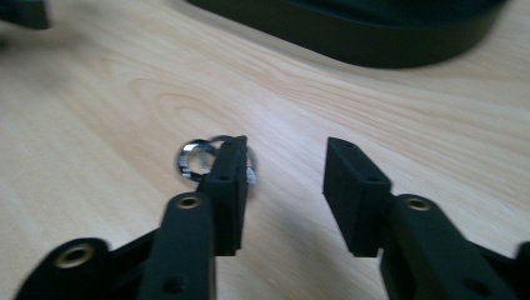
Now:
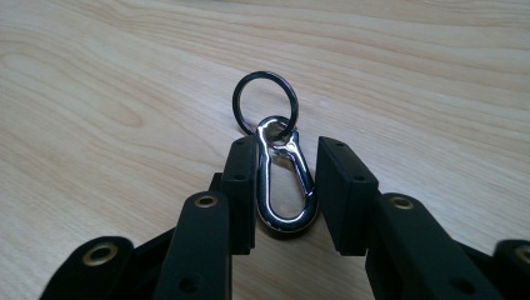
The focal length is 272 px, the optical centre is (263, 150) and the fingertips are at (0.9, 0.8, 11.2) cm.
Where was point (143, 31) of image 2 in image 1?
[302, 101]
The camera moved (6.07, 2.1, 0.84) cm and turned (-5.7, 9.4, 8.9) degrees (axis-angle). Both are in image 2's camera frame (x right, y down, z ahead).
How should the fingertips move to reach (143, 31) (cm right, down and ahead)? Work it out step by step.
Match in image 1: (302, 101)
Lens distortion: small
Corrected for the turn = (302, 101) rotated by (5.7, -9.4, -8.9) degrees = (247, 71)
Shift in x = 247 - 143 = 104 px
Pixels from centre = 247 - 263 = -16 px
Depth = (focal length * move right - pixels from centre * move ahead) / shift = (272 * 6.07 - (-16) * 0.84) / 104 = (1651.04 - (-13.44)) / 104 = 1664.48 / 104 = 16.0 cm
Right of the camera ~ -7.2 cm
Down from the camera ~ -7.1 cm
Offset = (right, down, depth) - fingertips = (-7.2, -7.1, 16.0) - (0.9, 0.8, 11.2) = (-8.1, -7.9, 4.8) cm
Would closing now pinch that exact spot? no
